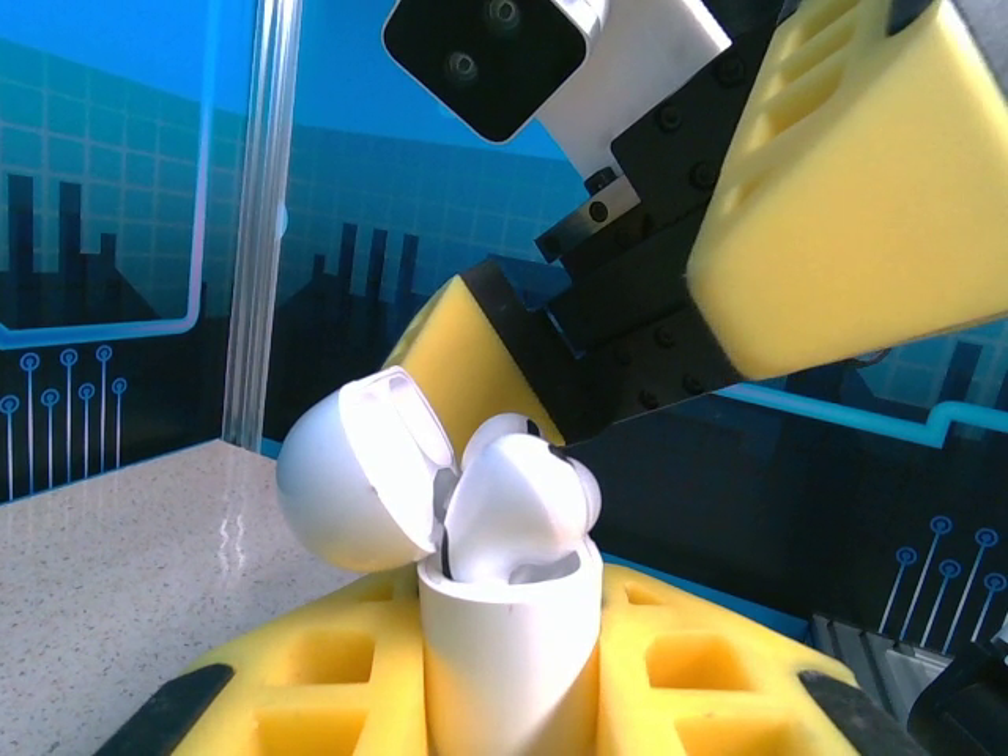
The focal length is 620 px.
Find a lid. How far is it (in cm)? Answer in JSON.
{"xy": [355, 473], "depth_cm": 6.9}
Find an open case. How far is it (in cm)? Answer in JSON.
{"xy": [512, 630], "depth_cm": 6.2}
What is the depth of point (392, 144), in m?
0.716
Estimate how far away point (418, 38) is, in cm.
14.7
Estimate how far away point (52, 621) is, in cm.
42.8
